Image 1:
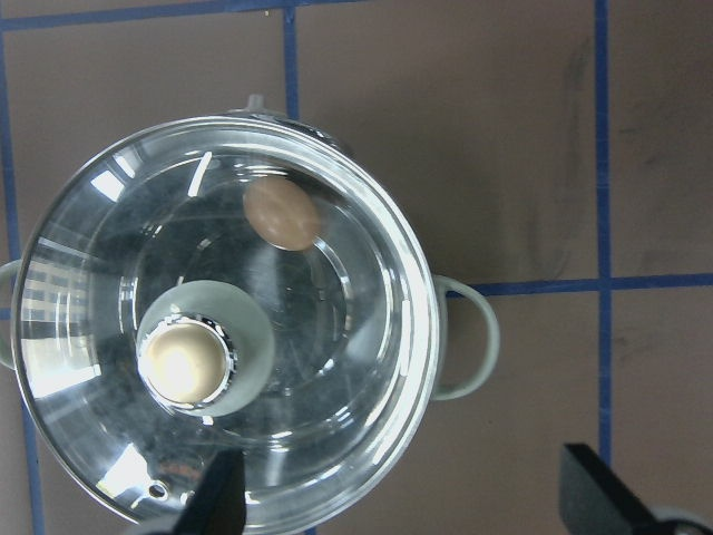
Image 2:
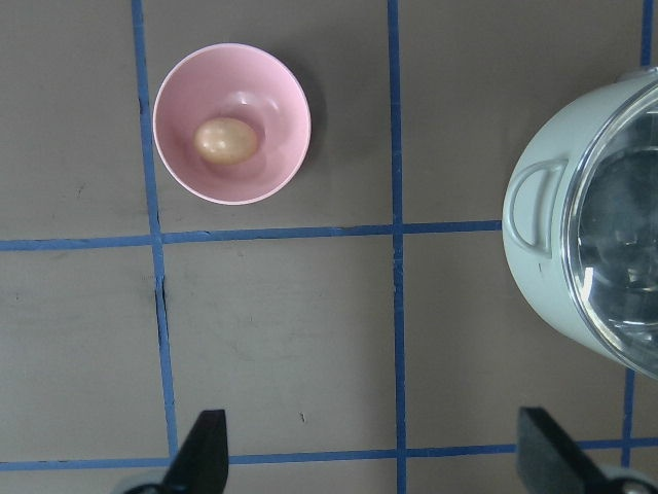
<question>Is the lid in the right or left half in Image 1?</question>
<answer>Left.</answer>
